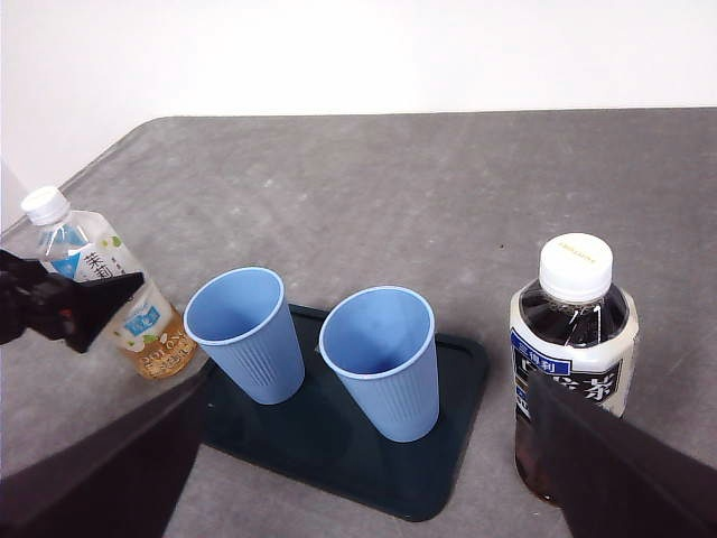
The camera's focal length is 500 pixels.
What vertical offset, in the gripper frame, lies between the tray located at column 449, row 450 and the gripper's approach axis (cm)? Roughly is fine. Don't use digits.

twenty centimetres down

Compared with the jaws, is the tray located at column 449, row 450 on the left or the right?

right

please estimate depth for the tray located at column 449, row 450
[cm] Roughly is fine. Don't use digits.

thirty-nine centimetres

